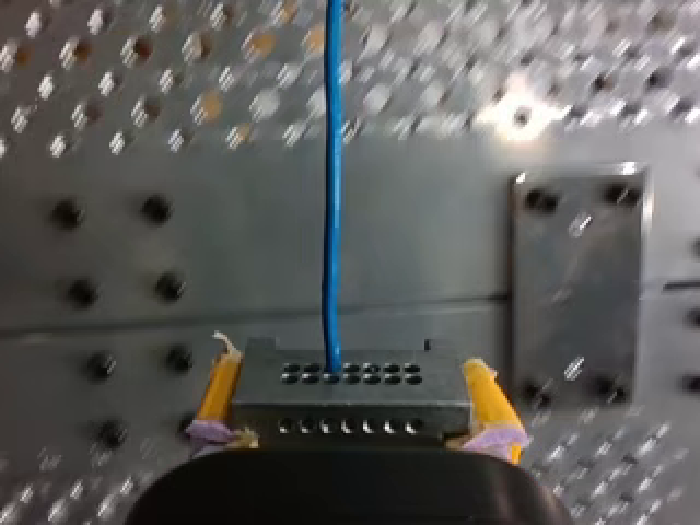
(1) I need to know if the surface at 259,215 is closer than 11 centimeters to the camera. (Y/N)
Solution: N
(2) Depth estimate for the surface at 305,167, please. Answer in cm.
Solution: 23.1
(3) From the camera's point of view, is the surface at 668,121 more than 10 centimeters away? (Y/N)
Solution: Y
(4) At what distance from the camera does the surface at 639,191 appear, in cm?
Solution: 24.3
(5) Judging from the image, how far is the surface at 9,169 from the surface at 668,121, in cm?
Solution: 23.0
